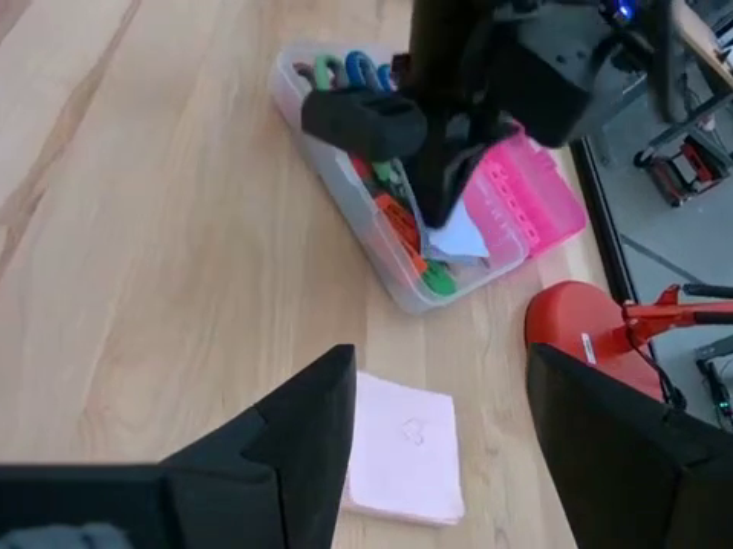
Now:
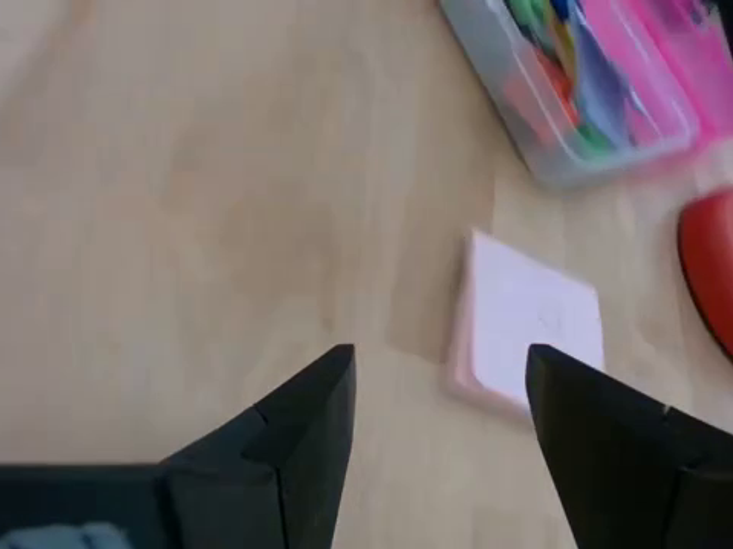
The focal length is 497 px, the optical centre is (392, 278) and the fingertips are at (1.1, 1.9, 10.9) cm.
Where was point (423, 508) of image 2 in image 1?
out of view
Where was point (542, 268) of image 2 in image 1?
[407, 389]
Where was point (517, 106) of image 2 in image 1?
[378, 252]
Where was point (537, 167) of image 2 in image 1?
[399, 298]
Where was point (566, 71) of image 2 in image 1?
[416, 225]
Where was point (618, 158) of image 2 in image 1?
[462, 291]
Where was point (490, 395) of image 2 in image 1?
[365, 510]
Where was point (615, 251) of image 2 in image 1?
[471, 354]
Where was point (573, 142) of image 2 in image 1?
[423, 285]
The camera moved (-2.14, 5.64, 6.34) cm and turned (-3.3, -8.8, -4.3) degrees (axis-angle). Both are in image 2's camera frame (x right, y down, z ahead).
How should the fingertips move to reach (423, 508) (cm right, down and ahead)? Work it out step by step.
Same point in image 1: out of view, so can't triangulate
Depth ≈ 17.0 cm
Right of the camera = (x - centre x) × depth / focal length = (423 - 392) × 17.0 / 497 = 1.1 cm
Down from the camera = (y - centre y) × depth / focal length = (508 - 278) × 17.0 / 497 = 7.9 cm
Offset = (right, down, depth) - fingertips = (1.1, 7.9, 17.0) - (1.1, 1.9, 10.9) = (0.0, 6.0, 6.1) cm
Is that point where the fingertips would close? no
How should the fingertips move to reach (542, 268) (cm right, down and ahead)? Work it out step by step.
Same point in image 1: (407, 389)
Lens distortion: small
With the camera's turn undone = (407, 389) rotated by (3.3, 8.8, 4.3) degrees = (476, 364)
Disparity in y = 364 - 268 = 96 px
Pixels from centre = 364 - 278 = 86 px
Depth = (focal length × move down - pixels from centre × move ahead) / disparity = (497 × 5.64 - 86 × 6.34) / 96 = (2803.08 - 545.24) / 96 = 2257.84 / 96 = 23.5 cm
Right of the camera = (x - centre x) × depth / focal length = (542 - 392) × 23.5 / 497 = 7.1 cm
Down from the camera = (y - centre y) × depth / focal length = (268 - 278) × 23.5 / 497 = -0.5 cm
Offset = (right, down, depth) - fingertips = (7.1, -0.5, 23.5) - (1.1, 1.9, 10.9) = (6.0, -2.4, 12.6) cm
Is that point where the fingertips would close? no
